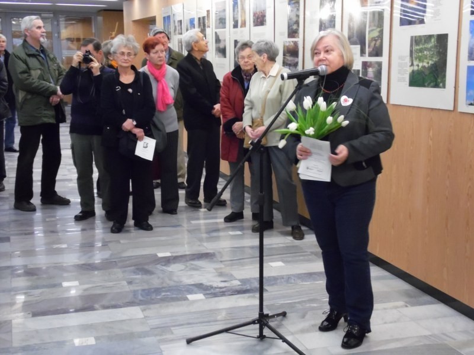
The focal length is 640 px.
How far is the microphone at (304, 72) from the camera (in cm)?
298.2
